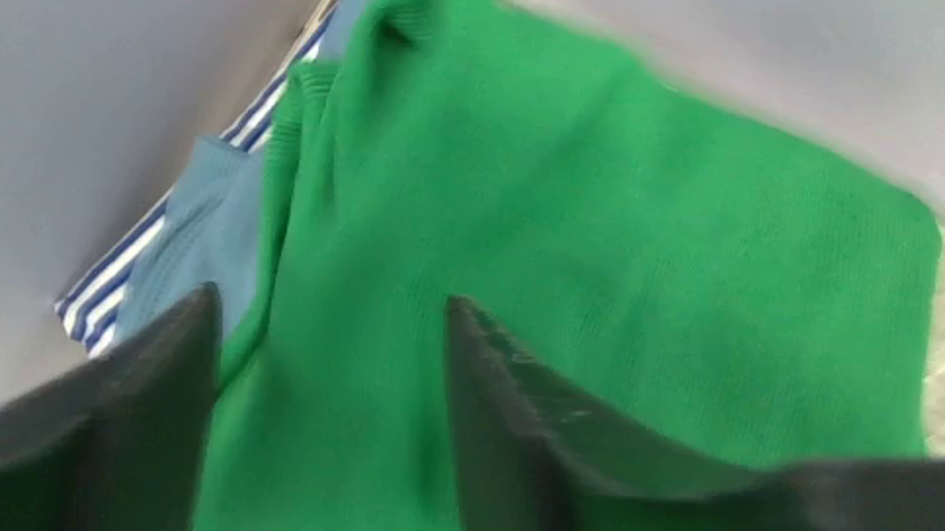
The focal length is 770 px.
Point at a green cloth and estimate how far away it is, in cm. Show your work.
Location: (719, 274)
Edge pixels: (260, 278), (918, 421)
Span in pixels = √((918 − 260)² + (421 − 278)²) = 673 px
Physical span ≈ 18.0 cm
Depth = focal length × physical span / span in pixels = 770 × 18.0 / 673 = 20.6 cm
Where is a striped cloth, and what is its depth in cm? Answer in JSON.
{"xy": [88, 307], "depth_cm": 28.1}
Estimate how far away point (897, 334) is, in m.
0.20
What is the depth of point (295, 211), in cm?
22.7
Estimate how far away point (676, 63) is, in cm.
26.4
